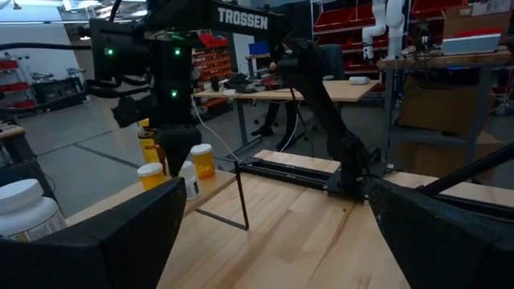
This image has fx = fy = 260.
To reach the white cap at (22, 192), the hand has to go left.
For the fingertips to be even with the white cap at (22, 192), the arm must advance 179 mm.
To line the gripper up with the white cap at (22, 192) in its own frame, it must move 104 mm down.
